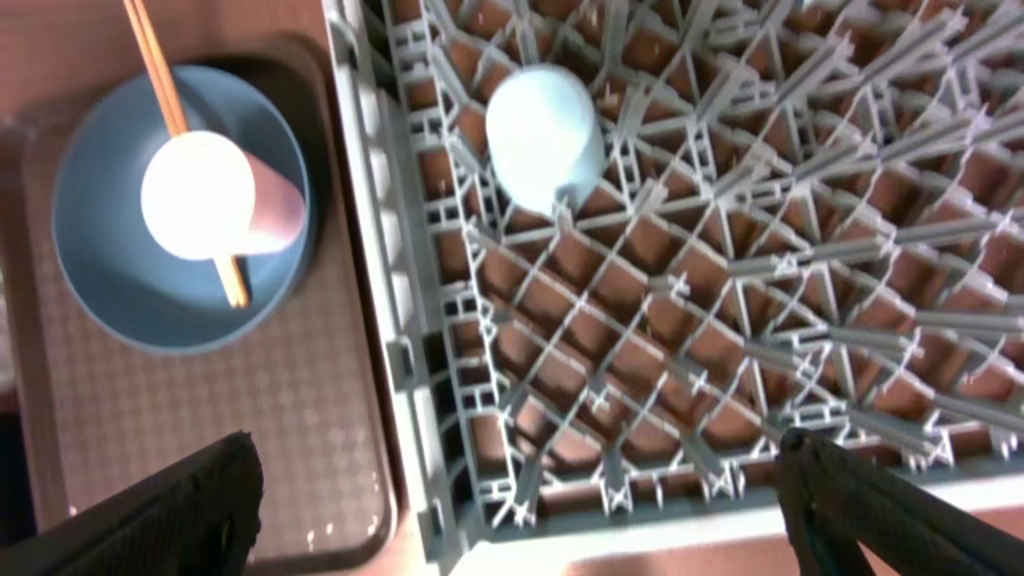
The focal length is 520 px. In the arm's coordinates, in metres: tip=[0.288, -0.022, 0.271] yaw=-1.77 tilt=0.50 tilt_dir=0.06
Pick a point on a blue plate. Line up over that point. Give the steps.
Blue plate: at (151, 295)
Going straight down, the gripper lands at: (561, 357)
Gap right in the image ≈ -0.322 m
Gap up in the image ≈ 0.042 m
Image right, in the arm's axes = (cos(yaw), sin(yaw)) = (cos(-1.77), sin(-1.77)) = (-0.198, -0.980)
Image up, in the arm's axes = (-sin(yaw), cos(yaw)) = (0.980, -0.198)
Move = gap right · image right + gap up · image up = -0.322 · (-0.198, -0.980) + 0.042 · (0.980, -0.198) = (0.105, 0.307) m
New position = tip + move = (0.288, -0.022) + (0.105, 0.307) = (0.393, 0.285) m
Distance to move = √(0.105² + 0.307²) = 0.324 m
Lined up before the move (within 0.02 m)? 0.324 ≥ 0.02, so no
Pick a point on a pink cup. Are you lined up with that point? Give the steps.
Pink cup: at (221, 207)
Going straight down, the gripper lands at: (561, 357)
Gap right in the image ≈ -0.201 m
Gap up in the image ≈ 0.093 m
Image right, in the arm's axes = (cos(yaw), sin(yaw)) = (cos(-1.77), sin(-1.77)) = (-0.198, -0.980)
Image up, in the arm's axes = (-sin(yaw), cos(yaw)) = (0.980, -0.198)
Move = gap right · image right + gap up · image up = -0.201 · (-0.198, -0.980) + 0.093 · (0.980, -0.198) = (0.131, 0.179) m
New position = tip + move = (0.288, -0.022) + (0.131, 0.179) = (0.419, 0.157) m
Distance to move = √(0.131² + 0.179²) = 0.222 m
Lined up (within 0.02 m)? 0.222 ≥ 0.02, so no
